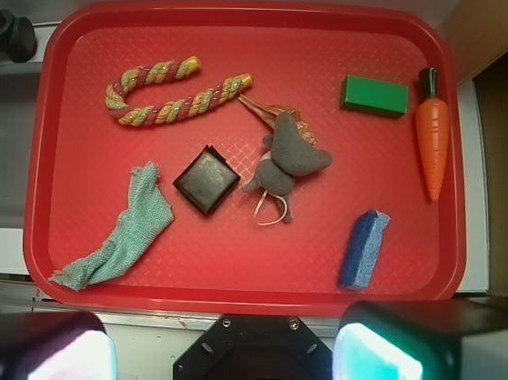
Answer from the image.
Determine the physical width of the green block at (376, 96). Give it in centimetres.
3.4
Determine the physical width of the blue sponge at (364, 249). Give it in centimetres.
2.7
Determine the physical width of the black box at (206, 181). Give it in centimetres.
4.7
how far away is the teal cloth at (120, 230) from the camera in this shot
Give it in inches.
10.6
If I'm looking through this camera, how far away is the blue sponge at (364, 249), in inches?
9.9
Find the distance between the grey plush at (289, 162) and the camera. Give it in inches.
9.6
